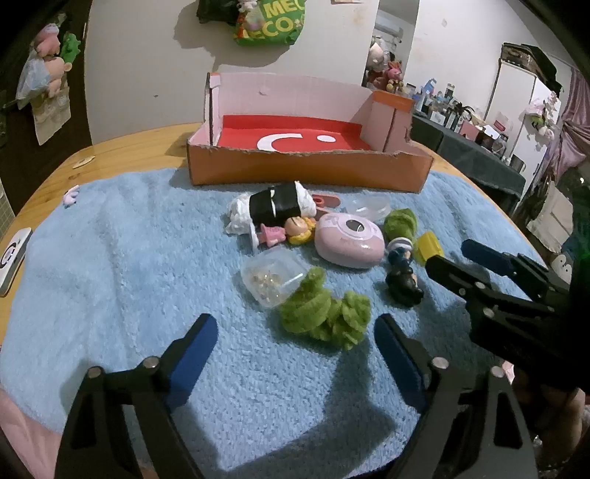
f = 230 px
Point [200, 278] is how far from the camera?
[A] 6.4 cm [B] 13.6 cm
B
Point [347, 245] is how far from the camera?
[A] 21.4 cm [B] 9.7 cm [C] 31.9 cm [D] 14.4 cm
D
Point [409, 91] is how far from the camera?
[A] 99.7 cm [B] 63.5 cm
A
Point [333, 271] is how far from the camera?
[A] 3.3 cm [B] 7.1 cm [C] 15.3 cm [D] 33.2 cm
C
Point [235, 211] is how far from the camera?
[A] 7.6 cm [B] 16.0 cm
B
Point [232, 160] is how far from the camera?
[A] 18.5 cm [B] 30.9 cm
A
